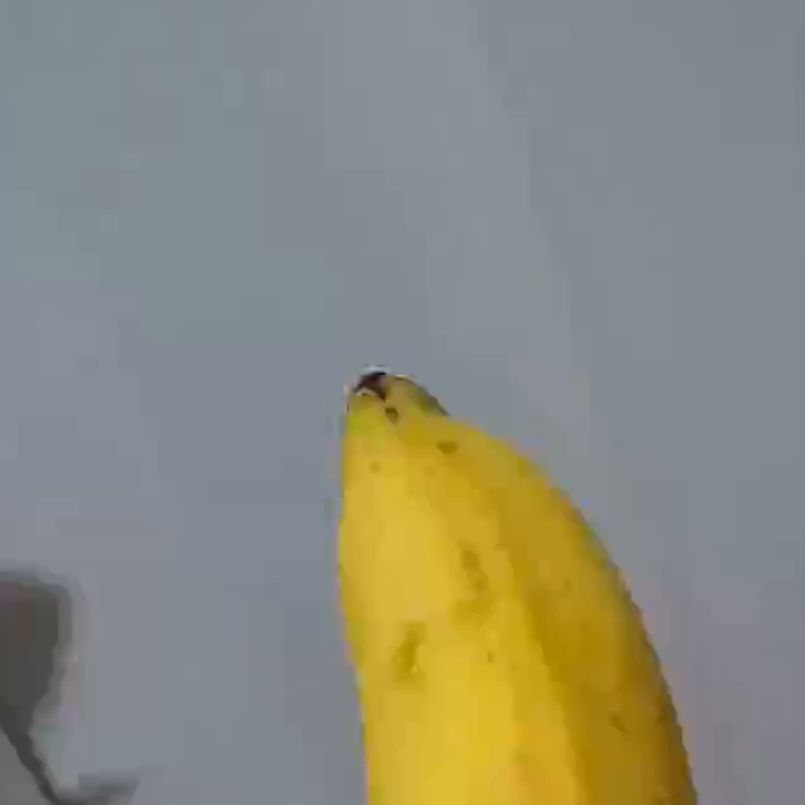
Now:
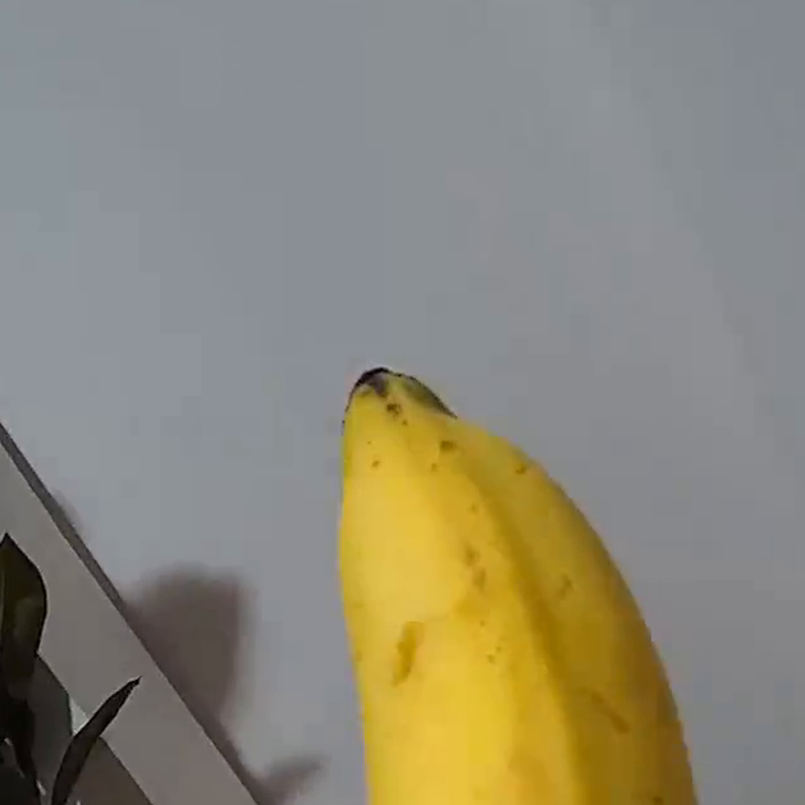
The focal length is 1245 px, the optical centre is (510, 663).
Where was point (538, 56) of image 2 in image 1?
[427, 86]
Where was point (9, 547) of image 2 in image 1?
out of view
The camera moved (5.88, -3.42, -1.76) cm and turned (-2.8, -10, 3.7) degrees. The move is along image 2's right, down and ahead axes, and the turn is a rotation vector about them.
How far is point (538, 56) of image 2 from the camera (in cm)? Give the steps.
Match in image 1: (427, 86)
Lens distortion: too large to triangulate
Estimated depth ≈ 118.3 cm
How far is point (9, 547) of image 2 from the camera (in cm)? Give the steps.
Match in image 1: out of view, so can't triangulate
Estimated depth ≈ 115.4 cm
